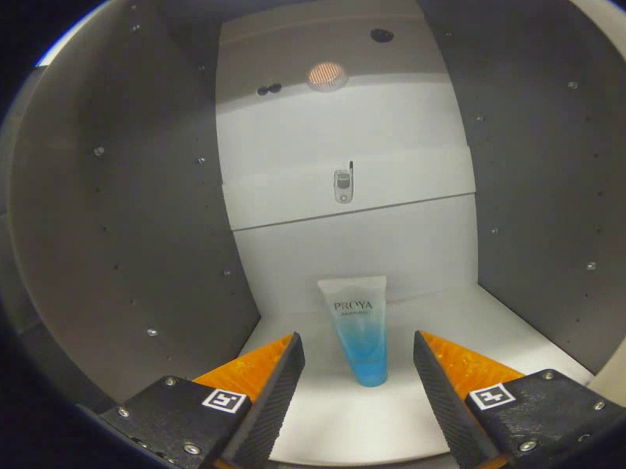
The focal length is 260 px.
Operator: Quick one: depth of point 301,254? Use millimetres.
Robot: 349
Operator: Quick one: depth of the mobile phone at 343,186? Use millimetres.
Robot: 321
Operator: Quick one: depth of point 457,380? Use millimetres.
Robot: 78
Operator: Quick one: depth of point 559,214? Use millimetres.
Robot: 142
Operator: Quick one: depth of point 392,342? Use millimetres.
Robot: 264
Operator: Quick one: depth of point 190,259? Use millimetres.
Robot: 256
